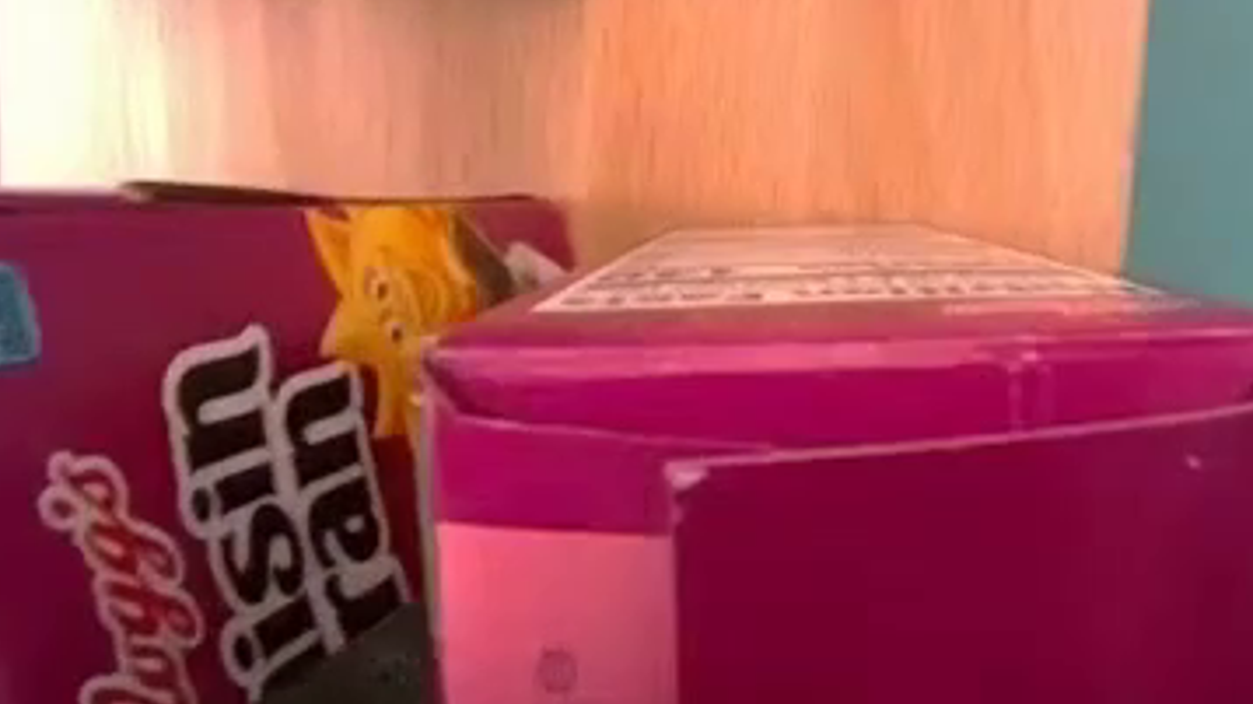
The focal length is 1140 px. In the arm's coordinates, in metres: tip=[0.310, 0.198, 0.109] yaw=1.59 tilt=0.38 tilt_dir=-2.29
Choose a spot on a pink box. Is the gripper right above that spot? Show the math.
Pink box: pixel (876, 621)
Spot straight below the gripper: (814, 545)
Offset right in the image: about 0.013 m
Offset up in the image: about 0.013 m, after correcting for the viewing angle (in raw pixels, the point is below the landing spot)
Image right, in the arm's axes = (cos(yaw), sin(yaw)) = (cos(1.59), sin(1.59)) = (-0.019, 1.000)
Image up, in the arm's axes = (-sin(yaw), cos(yaw)) = (-1.000, -0.019)
Move = offset right * image right + offset up * image up = 0.013 * (-0.019, 1.000) + 0.013 * (-1.000, -0.019) = (-0.013, 0.013) m
New position = tip + move = (0.310, 0.198) + (-0.013, 0.013) = (0.297, 0.211) m
Length of the move = sqrt((-0.013)^2 + 0.013^2) = 0.018 m
Lined up (within 0.02 m)? 0.018 < 0.02, so yes
